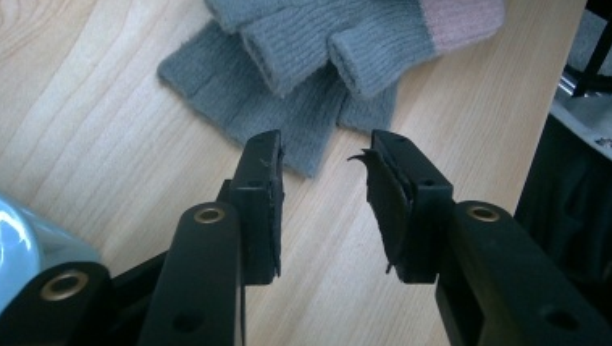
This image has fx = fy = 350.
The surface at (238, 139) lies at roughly 6.7 in from the camera.
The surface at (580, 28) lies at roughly 10.5 in from the camera.
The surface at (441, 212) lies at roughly 3.1 in from the camera.
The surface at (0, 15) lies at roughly 6.3 in from the camera.
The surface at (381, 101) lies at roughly 7.6 in from the camera.
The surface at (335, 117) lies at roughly 7.3 in from the camera.
